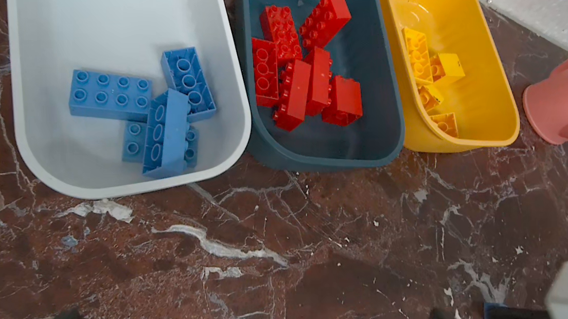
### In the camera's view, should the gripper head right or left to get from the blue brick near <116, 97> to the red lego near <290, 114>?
Right

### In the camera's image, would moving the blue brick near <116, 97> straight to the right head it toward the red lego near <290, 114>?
Yes

